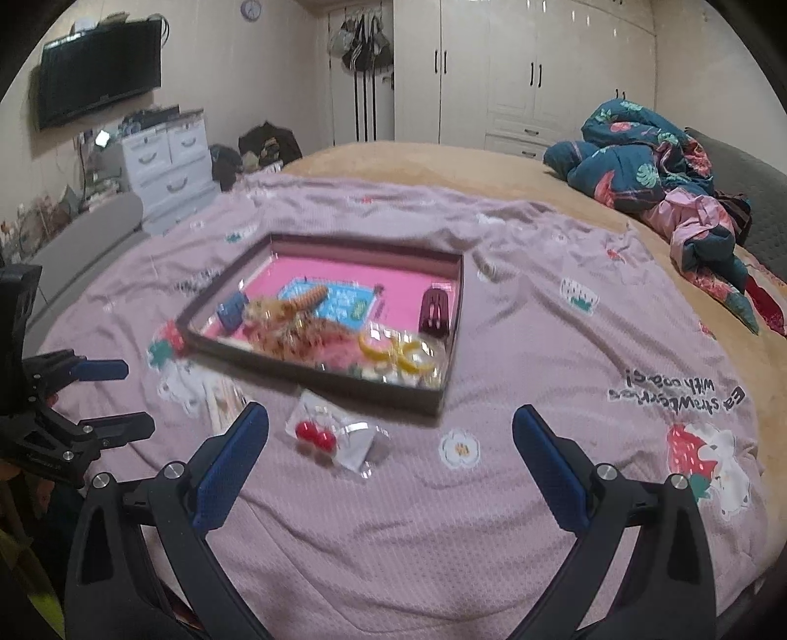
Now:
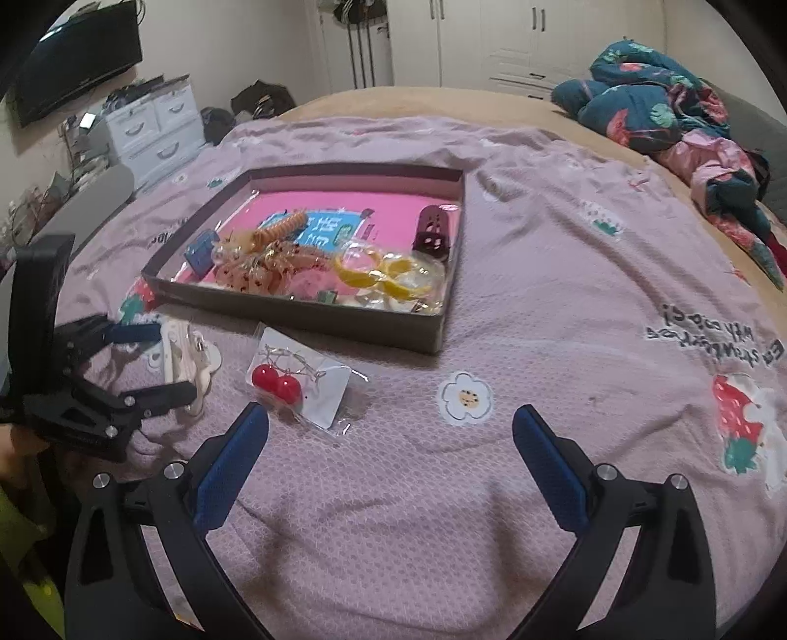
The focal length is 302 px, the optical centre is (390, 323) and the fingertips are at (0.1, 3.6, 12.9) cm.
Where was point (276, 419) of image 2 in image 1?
[312, 462]
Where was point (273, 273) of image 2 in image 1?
[303, 343]
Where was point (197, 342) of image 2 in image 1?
[240, 396]
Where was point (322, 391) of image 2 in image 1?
[352, 443]
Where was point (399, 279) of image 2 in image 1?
[409, 356]
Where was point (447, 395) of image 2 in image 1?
[446, 447]
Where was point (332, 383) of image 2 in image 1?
[360, 437]
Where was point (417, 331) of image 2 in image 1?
[423, 398]
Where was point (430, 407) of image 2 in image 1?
[434, 455]
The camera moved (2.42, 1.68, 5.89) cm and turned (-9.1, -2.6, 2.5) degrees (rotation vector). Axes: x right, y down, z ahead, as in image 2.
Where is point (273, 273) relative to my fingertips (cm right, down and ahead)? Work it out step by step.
In image 1: (303, 343)
Lens distortion: too large to triangulate
Depth ≈ 22.7 cm
Right of the camera ≈ -9.4 cm
Down from the camera ≈ -4.0 cm
Offset = (right, down, depth) − fingertips = (-9.4, -4.0, 22.7) − (0.1, 3.6, 12.9) = (-9.5, -7.6, 9.8) cm
Between the fingers? no
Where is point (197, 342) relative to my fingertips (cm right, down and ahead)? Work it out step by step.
In image 1: (240, 396)
Lens distortion: too large to triangulate
Depth ≈ 18.7 cm
Right of the camera ≈ -14.0 cm
Down from the camera ≈ 1.3 cm
Offset = (right, down, depth) − fingertips = (-14.0, 1.3, 18.7) − (0.1, 3.6, 12.9) = (-14.1, -2.3, 5.8) cm
Between the fingers? no
